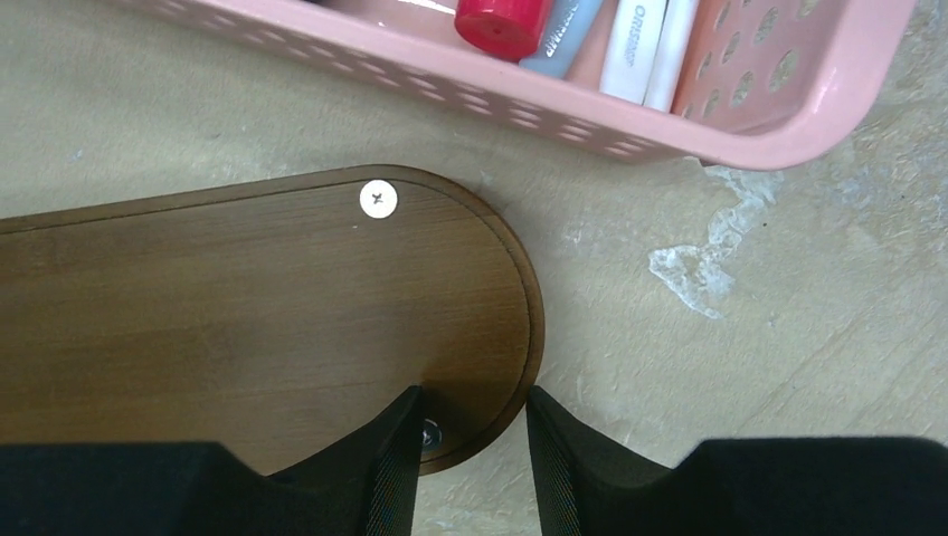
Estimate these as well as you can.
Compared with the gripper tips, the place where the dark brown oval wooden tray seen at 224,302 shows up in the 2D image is higher.
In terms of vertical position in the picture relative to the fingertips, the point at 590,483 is further down.
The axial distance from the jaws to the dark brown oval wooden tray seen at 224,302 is 0.024 meters.
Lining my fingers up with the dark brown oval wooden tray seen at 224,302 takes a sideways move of 0.080 meters to the left.
